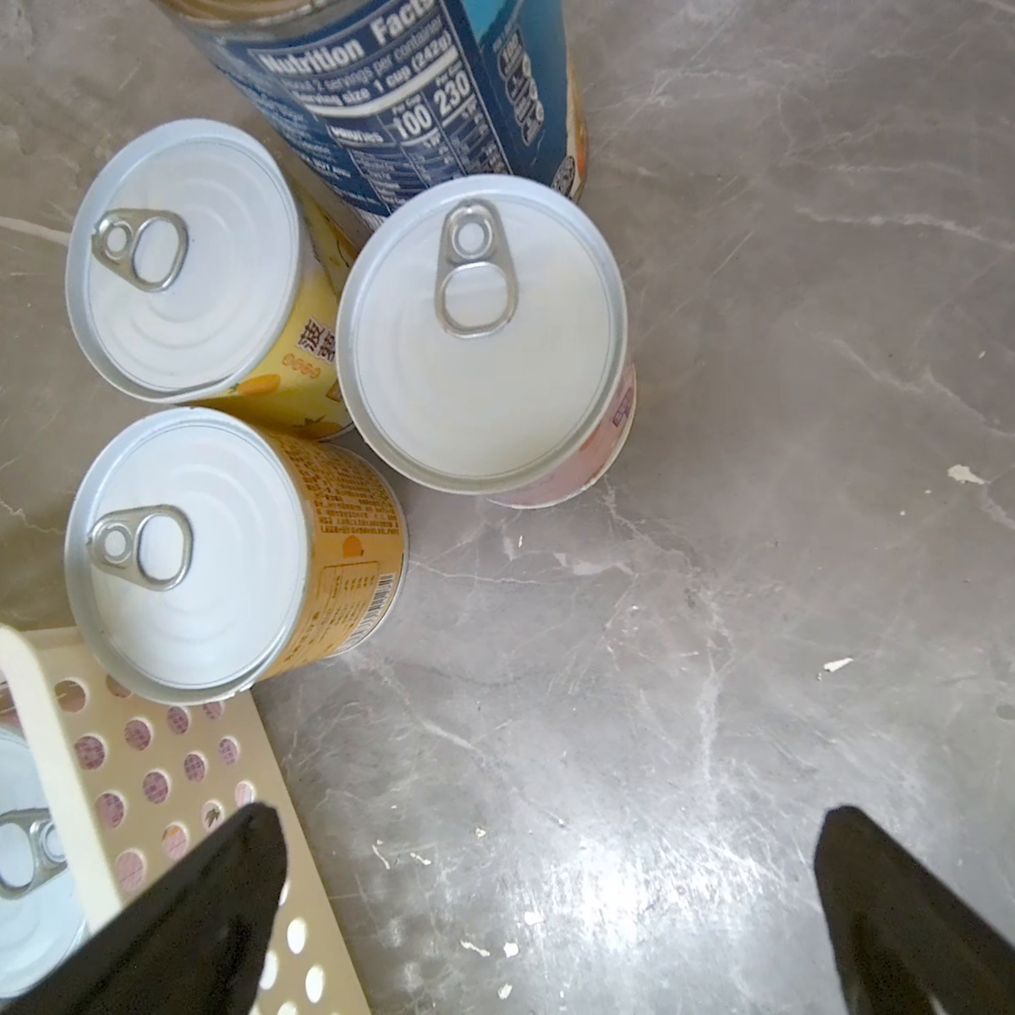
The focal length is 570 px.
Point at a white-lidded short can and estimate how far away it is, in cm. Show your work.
Location: (485, 368)
Opposite edges: (487, 176), (487, 496)
Span in pixels = 496 - 176 = 320 px
True span ≈ 7.7 cm
Distance = focal length * true span / span in pixels = 570 * 7.7 / 320 = 13.7 cm
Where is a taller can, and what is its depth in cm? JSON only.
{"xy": [412, 93], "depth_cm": 12.1}
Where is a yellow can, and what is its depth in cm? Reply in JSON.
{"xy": [209, 262], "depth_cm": 16.1}
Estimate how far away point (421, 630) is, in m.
0.21
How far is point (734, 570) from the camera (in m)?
0.19
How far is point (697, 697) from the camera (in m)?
0.19
